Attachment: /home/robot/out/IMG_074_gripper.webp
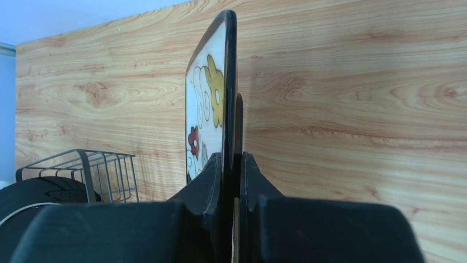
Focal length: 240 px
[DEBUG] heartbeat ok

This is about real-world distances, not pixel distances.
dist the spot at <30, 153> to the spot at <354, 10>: 865 millimetres
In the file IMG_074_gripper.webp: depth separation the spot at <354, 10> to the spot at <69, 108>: 306 millimetres
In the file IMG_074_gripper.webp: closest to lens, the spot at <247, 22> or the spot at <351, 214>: the spot at <351, 214>
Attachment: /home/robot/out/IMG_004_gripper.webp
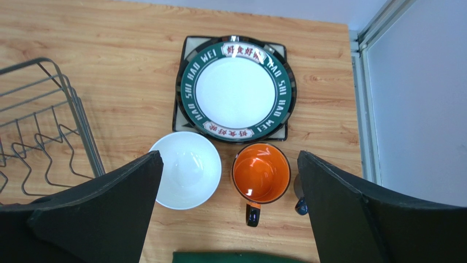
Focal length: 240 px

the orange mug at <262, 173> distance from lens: 398 millimetres
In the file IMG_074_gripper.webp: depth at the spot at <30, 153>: 685 millimetres
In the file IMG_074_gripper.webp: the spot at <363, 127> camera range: 265 millimetres
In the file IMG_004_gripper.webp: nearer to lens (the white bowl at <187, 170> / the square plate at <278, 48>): the white bowl
